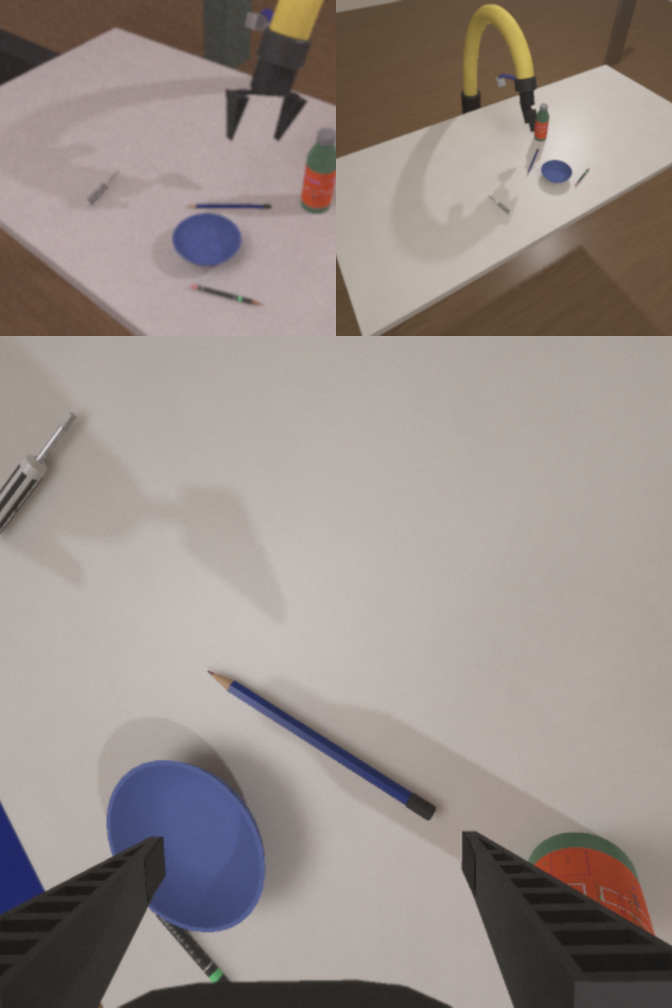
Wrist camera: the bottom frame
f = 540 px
How far away from the viewer does the bowl @ (193,841) sit (metres)? Round it.
Answer:
0.34 m
Does the camera see the pencil @ (328,748) at a greater distance than the point at (436,420)?
Answer:
yes
Tell me if the point at (335,849) is beyond 0.2 m from the camera.
Answer:
yes
Distance, the pen @ (195,950) to the pencil @ (328,748) (metres)? Round it.
Answer:
0.19 m
